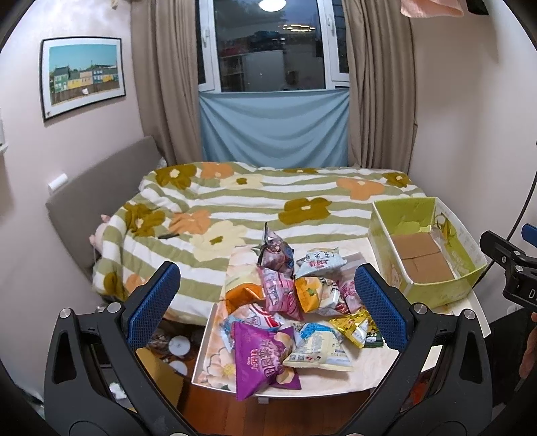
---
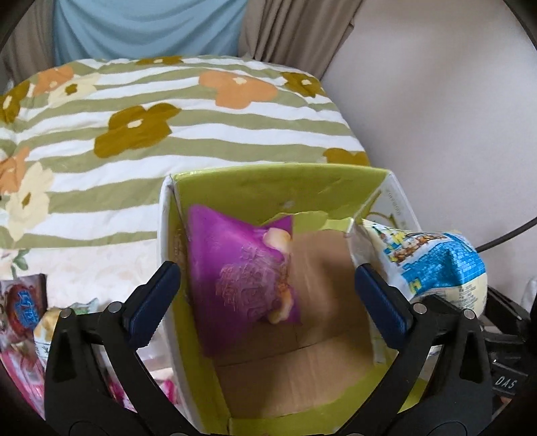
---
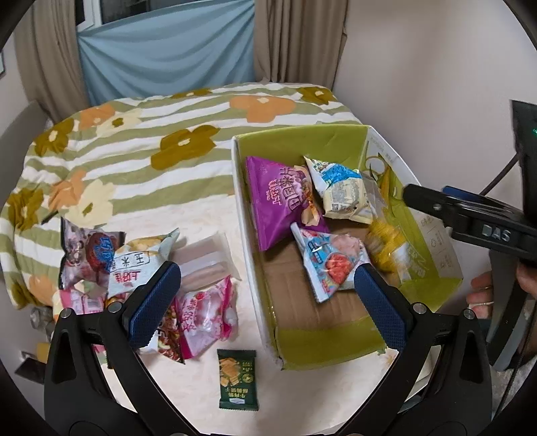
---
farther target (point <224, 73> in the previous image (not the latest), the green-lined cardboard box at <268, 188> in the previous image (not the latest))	point <224, 73> in the previous image (not the latest)
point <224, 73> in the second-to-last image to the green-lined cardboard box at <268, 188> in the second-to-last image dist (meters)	0.75
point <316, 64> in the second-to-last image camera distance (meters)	1.08
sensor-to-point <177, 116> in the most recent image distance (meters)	0.85
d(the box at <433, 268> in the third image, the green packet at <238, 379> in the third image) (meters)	0.32
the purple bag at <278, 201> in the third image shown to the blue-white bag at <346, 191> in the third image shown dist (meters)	0.11
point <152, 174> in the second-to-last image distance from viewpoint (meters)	0.47
